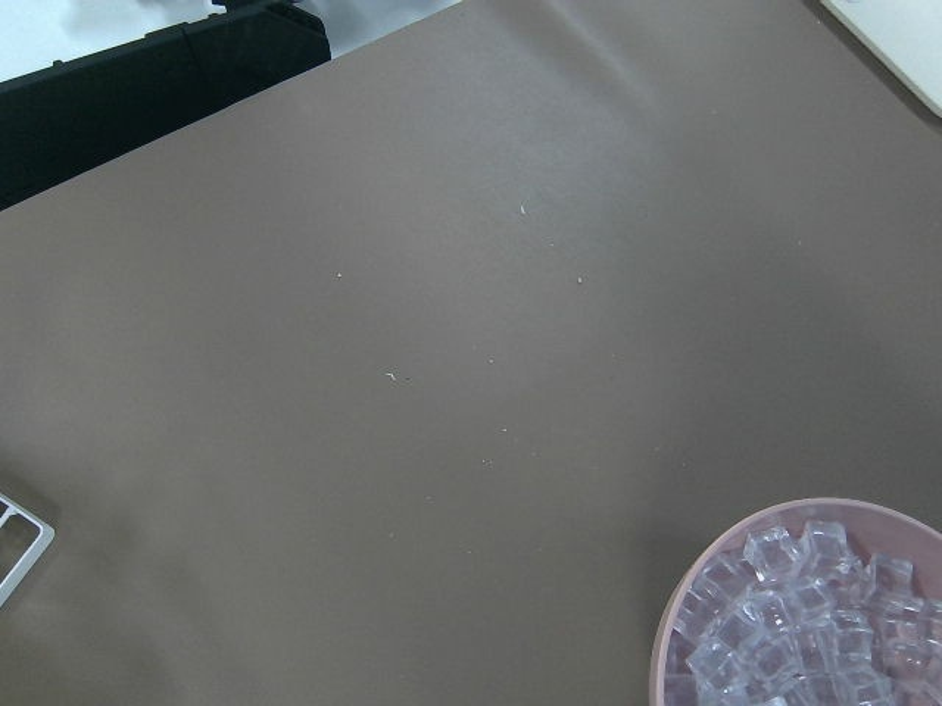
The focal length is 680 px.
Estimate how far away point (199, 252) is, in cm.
49.1
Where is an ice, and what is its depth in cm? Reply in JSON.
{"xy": [770, 550], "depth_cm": 37.0}
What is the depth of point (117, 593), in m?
0.405
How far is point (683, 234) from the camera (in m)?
0.521
